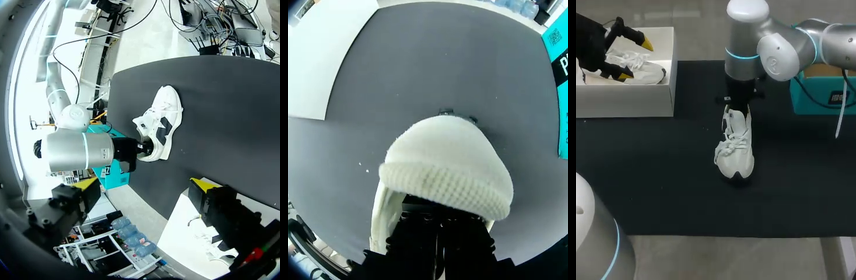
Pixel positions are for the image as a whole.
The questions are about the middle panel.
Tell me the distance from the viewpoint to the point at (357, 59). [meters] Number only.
0.157
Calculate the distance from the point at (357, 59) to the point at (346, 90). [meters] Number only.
0.061
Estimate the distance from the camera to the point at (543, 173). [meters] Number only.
0.121
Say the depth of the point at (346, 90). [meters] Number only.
0.157
